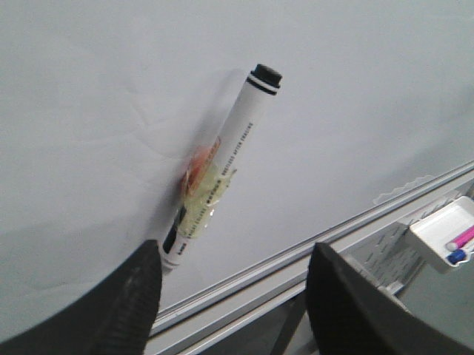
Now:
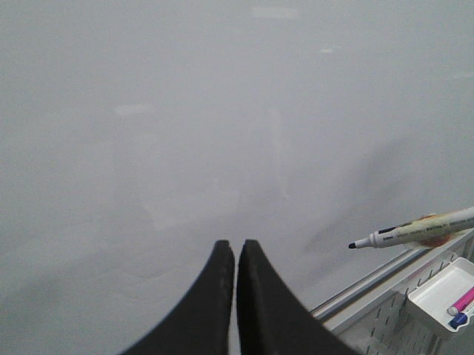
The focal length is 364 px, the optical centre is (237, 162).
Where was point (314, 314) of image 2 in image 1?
[329, 235]
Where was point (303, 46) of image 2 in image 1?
out of view
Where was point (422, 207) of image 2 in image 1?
[458, 136]
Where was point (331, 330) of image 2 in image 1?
[337, 252]
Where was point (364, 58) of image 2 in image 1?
out of view
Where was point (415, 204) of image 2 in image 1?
[455, 131]
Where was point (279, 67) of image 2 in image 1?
out of view
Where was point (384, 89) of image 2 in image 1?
out of view
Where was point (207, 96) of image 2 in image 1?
out of view
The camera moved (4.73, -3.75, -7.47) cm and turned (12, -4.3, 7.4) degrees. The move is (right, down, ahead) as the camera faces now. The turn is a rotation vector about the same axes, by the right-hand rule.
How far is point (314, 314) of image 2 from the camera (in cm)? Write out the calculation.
In image 1: (329, 235)
Lens distortion: small
Without the rotation = (329, 235) rotated by (-12, 4.3, -7.4) degrees = (380, 306)
Parallax in x = 380 - 314 = 66 px
Pixels from centre = 380 - 237 = 143 px
Depth = (focal length * move right - pixels from centre * move ahead) / parallax = (364 * 4.73 - 143 * (-7.47)) / 66 = (1721.72 - (-1068.21)) / 66 = 2789.93 / 66 = 42.3 cm
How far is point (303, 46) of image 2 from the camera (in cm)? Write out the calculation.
In image 1: out of view, so can't triangulate
Depth by eye ≈ 26.6 cm
